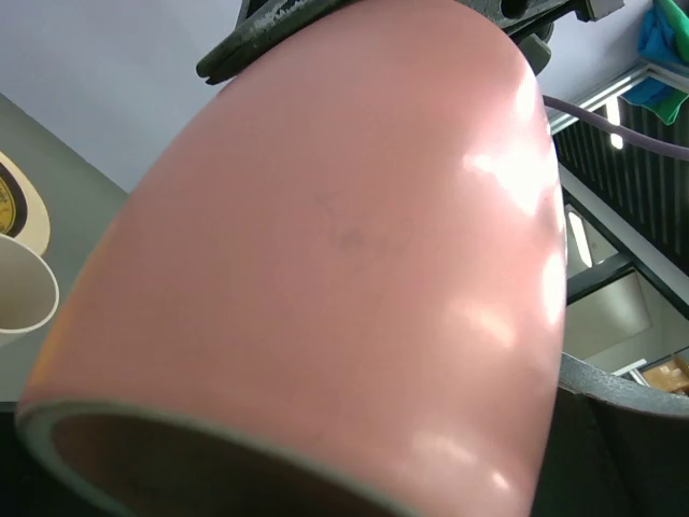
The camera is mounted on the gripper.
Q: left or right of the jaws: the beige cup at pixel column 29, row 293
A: Left!
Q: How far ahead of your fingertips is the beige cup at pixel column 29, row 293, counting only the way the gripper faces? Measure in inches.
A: 4.6 in or so.
